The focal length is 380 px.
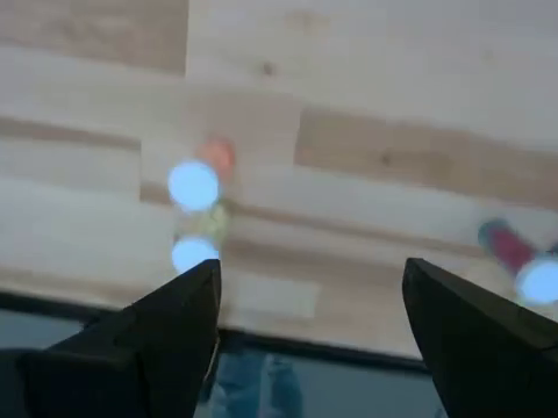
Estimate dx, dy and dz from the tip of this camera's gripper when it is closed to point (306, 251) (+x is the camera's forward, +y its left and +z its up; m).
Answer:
(0.151, -0.009, -0.010)

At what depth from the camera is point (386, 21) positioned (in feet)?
0.684

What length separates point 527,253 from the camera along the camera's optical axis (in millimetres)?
216

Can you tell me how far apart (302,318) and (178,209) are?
12.1cm

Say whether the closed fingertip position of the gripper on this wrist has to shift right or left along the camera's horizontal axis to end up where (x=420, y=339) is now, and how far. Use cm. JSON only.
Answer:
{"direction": "right", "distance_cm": 2.6}

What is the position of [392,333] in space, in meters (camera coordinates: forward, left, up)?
(0.281, -0.085, -0.094)

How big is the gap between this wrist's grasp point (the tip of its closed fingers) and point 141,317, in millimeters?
53

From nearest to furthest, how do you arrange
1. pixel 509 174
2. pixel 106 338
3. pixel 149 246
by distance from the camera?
pixel 106 338, pixel 509 174, pixel 149 246

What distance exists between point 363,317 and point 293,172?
122 mm

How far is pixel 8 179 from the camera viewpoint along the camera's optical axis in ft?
0.824

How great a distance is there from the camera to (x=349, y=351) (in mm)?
288

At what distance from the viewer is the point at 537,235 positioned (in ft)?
0.816

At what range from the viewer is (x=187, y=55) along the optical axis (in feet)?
0.716

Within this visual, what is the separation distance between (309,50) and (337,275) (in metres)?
0.149

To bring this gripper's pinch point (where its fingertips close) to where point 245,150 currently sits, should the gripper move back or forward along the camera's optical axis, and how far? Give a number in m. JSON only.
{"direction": "forward", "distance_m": 0.128}

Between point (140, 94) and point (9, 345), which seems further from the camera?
point (9, 345)

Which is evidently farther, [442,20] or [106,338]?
[442,20]

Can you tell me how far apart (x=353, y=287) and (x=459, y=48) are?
0.541 feet

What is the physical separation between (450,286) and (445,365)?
18 mm

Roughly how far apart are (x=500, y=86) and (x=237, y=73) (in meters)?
0.153

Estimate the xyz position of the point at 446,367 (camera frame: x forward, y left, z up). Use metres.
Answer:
(0.082, -0.037, -0.035)

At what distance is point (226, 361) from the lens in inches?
11.63

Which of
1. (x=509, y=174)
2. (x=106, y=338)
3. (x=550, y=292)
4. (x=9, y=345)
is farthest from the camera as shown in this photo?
(x=9, y=345)

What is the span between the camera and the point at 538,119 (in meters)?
0.223

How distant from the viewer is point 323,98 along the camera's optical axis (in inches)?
8.83

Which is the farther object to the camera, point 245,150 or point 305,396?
point 305,396

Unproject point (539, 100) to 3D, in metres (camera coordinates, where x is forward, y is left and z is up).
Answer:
(0.220, -0.153, 0.064)
